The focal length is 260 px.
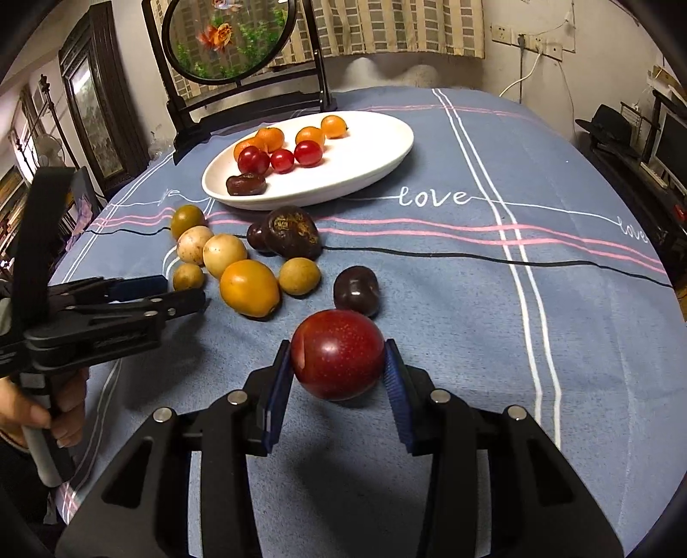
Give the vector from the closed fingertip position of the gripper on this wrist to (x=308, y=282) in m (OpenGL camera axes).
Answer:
(-0.021, 0.035, -0.042)

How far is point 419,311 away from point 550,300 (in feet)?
0.311

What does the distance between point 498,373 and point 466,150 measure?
0.264 meters

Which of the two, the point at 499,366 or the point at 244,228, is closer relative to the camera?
the point at 499,366

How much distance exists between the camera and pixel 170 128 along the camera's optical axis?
3.644 ft

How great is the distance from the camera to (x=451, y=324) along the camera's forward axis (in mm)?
145

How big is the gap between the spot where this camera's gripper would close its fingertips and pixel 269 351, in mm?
53

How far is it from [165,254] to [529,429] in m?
0.314

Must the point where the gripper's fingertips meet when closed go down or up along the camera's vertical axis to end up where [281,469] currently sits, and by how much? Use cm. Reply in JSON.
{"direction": "down", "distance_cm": 6.1}

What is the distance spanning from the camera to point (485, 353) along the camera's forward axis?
5.08 inches

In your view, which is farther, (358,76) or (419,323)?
(358,76)

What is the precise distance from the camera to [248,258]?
0.702 feet

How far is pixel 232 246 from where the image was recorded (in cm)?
18.9

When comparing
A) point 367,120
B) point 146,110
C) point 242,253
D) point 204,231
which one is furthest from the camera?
point 146,110

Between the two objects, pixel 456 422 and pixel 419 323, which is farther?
pixel 419 323

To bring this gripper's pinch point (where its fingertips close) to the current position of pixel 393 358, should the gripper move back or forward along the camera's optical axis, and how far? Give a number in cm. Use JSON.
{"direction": "back", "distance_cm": 2.5}

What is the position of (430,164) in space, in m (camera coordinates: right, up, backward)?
(0.099, 0.127, -0.258)

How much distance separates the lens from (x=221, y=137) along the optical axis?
18.62 inches

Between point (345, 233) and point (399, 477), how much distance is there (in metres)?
0.176

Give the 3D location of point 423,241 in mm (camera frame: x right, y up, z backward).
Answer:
(62, 29, -190)

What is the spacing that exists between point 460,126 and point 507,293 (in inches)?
11.60

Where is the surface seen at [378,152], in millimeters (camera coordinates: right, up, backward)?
(45, 151, -284)

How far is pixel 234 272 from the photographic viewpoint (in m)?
0.161

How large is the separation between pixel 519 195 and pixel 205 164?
46.3 cm

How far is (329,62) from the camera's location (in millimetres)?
809

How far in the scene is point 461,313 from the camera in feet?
0.486

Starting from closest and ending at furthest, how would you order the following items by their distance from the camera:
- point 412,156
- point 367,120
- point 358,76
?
point 412,156 < point 367,120 < point 358,76
